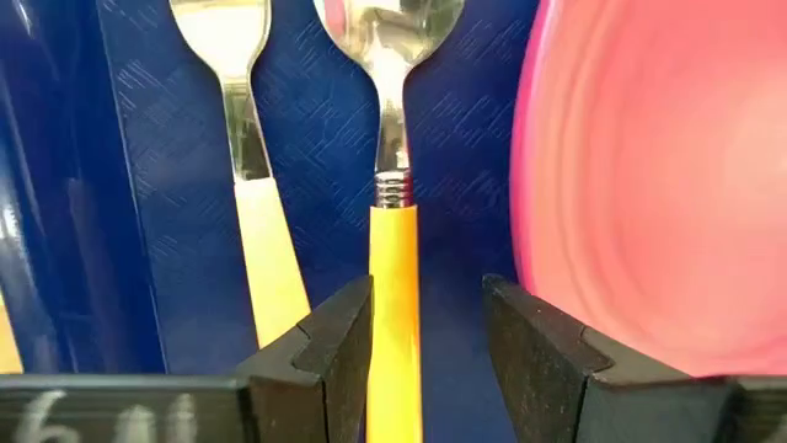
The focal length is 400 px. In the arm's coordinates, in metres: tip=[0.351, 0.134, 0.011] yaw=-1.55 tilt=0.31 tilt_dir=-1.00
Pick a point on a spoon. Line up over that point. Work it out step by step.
Spoon: at (389, 32)
Where the gripper would land: (423, 284)
Offset right in the picture ≈ -0.010 m
Offset up in the picture ≈ 0.069 m
Picture right, in the arm's axes = (cos(yaw), sin(yaw)) = (cos(-1.55), sin(-1.55)) = (0.021, -1.000)
Picture up, in the arm's axes = (-sin(yaw), cos(yaw)) = (1.000, 0.021)
Move = offset right × picture right + offset up × picture up = -0.010 × (0.021, -1.000) + 0.069 × (1.000, 0.021) = (0.069, 0.011) m
Goal = tip + move = (0.351, 0.134) + (0.069, 0.011) = (0.420, 0.145) m
Distance to move = √(0.069² + 0.011²) = 0.070 m
Lined up before moving (within 0.02 m)? 0.070 ≥ 0.02, so no
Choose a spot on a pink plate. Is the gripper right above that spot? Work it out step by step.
Pink plate: at (648, 158)
Where the gripper would land: (423, 284)
Offset right in the picture ≈ 0.077 m
Offset up in the picture ≈ 0.036 m
Picture right, in the arm's axes = (cos(yaw), sin(yaw)) = (cos(-1.55), sin(-1.55)) = (0.021, -1.000)
Picture up, in the arm's axes = (-sin(yaw), cos(yaw)) = (1.000, 0.021)
Move = offset right × picture right + offset up × picture up = 0.077 × (0.021, -1.000) + 0.036 × (1.000, 0.021) = (0.038, -0.076) m
Goal = tip + move = (0.351, 0.134) + (0.038, -0.076) = (0.389, 0.058) m
Distance to move = √(0.038² + (-0.076)²) = 0.085 m
Lined up (within 0.02 m)? 0.085 ≥ 0.02, so no
